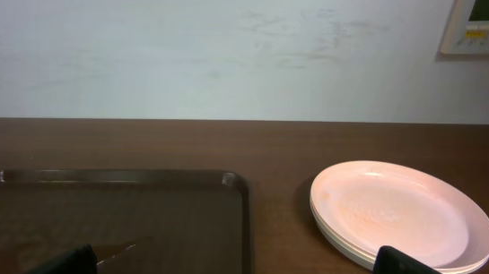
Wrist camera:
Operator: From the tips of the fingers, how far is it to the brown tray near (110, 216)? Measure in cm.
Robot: 31.0 centimeters
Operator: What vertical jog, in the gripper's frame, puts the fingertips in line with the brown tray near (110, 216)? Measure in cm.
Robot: 15.1 centimeters down
